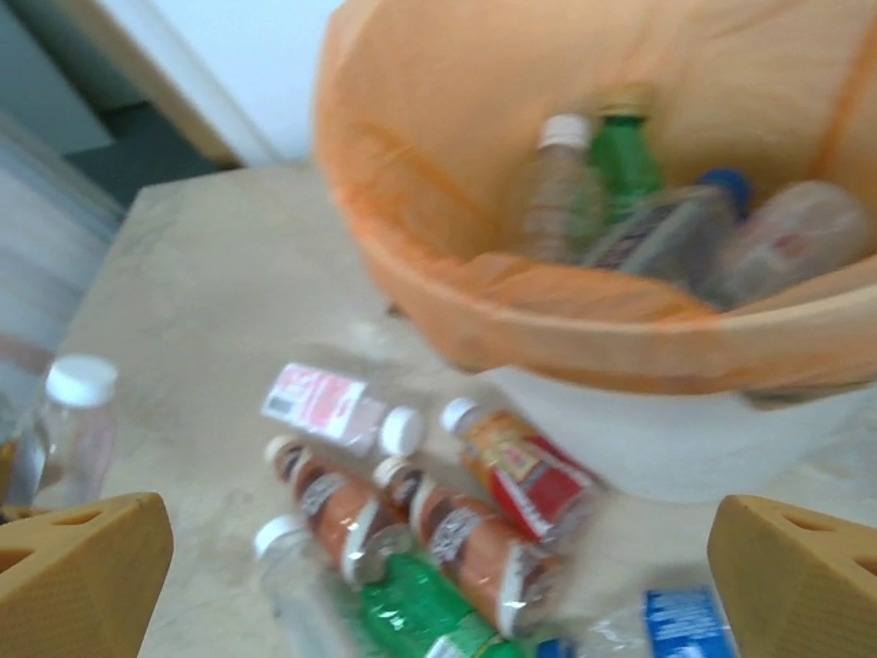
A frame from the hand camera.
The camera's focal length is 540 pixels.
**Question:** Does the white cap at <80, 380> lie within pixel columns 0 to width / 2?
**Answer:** Yes.

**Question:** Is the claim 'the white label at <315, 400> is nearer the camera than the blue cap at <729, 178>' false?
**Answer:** Yes.

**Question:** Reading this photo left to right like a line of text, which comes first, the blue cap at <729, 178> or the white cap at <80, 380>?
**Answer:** The white cap.

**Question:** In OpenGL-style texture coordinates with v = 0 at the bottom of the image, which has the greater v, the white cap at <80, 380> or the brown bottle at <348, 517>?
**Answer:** The white cap.

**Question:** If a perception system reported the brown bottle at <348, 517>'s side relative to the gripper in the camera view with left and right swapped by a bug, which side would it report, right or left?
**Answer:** Right.

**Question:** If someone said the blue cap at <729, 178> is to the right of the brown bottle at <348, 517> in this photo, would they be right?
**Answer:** Yes.

